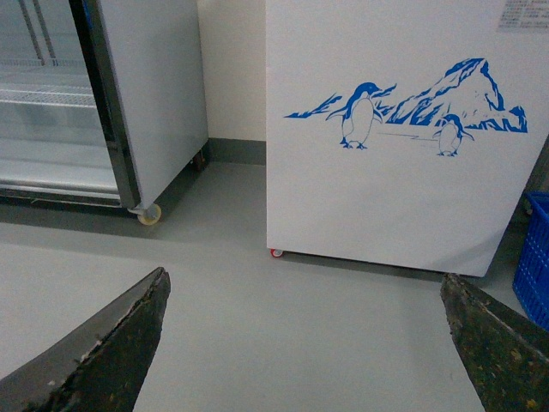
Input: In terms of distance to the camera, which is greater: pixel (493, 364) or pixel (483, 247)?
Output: pixel (483, 247)
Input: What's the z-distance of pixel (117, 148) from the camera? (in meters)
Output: 0.759 meters
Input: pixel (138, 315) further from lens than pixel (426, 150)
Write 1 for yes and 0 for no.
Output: 0
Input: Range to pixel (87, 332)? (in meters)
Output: 0.071 meters
